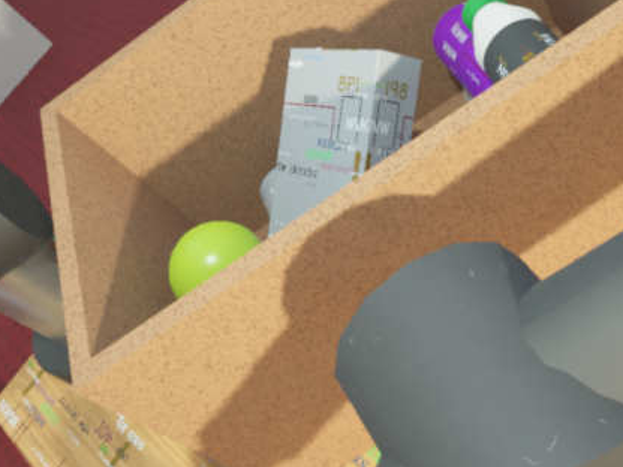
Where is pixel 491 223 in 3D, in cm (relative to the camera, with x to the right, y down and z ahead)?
(10.2, -0.5, 46.7)

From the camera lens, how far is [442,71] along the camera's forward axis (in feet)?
2.306

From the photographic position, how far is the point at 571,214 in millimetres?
483

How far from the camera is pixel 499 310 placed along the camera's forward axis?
0.324 m

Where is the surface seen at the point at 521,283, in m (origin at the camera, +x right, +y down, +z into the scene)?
(0.087, 0.021, 0.342)

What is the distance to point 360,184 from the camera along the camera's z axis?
0.427 m

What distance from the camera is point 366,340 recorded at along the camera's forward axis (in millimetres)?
347

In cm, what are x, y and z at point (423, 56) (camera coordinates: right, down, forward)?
(9.2, -14.7, 68.6)

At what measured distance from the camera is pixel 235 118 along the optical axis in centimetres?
67.6

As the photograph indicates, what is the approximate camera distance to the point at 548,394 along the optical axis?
0.964 feet

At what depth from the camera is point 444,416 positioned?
0.306m

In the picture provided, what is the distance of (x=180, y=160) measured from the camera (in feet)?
2.264
